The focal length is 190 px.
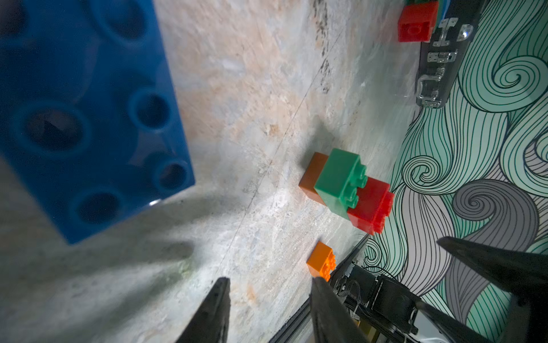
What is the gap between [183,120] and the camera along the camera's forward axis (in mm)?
71

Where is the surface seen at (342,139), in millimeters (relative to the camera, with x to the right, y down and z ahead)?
(76, -35, 201)

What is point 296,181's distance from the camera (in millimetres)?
152

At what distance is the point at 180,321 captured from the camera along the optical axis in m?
0.103

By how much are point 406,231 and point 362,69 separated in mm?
680

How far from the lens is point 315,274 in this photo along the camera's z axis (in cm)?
25.0

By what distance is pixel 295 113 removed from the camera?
0.124 meters

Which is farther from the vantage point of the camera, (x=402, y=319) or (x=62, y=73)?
(x=402, y=319)

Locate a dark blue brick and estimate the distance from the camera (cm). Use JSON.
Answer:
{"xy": [89, 119], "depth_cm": 3.7}

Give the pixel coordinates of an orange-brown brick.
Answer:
[311, 178]

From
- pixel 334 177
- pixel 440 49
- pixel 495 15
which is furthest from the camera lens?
pixel 495 15

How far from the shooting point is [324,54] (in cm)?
12.8

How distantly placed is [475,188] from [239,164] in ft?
2.600

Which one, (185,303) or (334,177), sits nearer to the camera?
(185,303)

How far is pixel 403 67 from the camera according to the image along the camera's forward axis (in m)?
0.309

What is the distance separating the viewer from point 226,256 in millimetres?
115

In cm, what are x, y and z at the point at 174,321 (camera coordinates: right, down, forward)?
(-4.9, 7.1, 9.9)

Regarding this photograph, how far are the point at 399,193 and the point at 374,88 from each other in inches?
22.89

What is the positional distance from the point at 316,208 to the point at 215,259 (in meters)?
0.126
